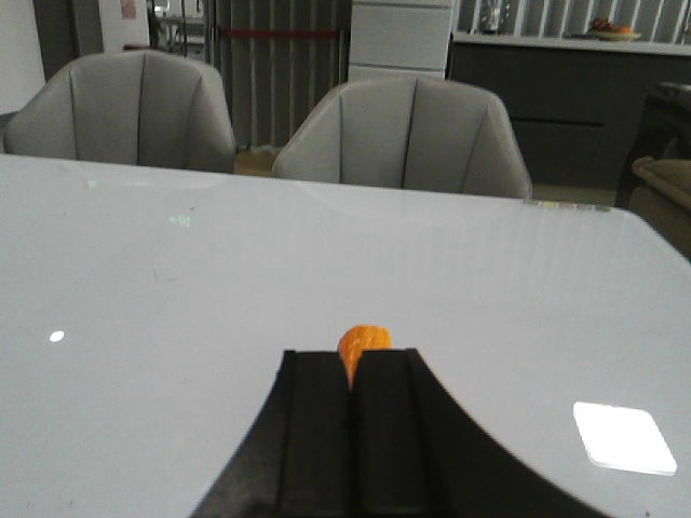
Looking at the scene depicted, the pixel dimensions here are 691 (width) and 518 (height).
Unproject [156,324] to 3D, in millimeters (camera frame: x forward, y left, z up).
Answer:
(489, 170, -71)

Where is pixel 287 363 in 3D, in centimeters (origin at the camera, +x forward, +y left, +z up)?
(11.2, 1.1, -2.5)

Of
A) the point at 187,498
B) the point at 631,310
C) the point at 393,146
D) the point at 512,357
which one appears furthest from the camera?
the point at 393,146

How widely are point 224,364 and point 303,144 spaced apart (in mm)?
638

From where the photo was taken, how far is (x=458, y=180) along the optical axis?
39.57 inches

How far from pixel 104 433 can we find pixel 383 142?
0.795 metres

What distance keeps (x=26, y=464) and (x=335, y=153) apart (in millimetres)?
793

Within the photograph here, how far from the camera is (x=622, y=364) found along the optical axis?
472mm

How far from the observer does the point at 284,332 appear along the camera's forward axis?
0.486 metres

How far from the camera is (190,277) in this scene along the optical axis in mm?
575

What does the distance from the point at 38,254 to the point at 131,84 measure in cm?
70.4

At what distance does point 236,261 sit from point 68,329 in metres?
0.196

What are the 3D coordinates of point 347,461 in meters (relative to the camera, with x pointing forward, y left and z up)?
(0.085, -0.001, -0.034)

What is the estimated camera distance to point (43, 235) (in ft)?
2.148

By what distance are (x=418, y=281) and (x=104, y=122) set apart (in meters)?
0.905

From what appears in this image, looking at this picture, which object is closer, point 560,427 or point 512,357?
point 560,427

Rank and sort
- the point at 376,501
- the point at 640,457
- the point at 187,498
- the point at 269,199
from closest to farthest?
the point at 376,501 → the point at 187,498 → the point at 640,457 → the point at 269,199

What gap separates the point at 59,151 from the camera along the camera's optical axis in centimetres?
115.7

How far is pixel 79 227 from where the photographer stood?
68.5cm

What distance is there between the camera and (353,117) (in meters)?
1.038

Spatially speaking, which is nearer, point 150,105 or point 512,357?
point 512,357

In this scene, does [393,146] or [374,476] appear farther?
[393,146]

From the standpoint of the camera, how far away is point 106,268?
585 mm
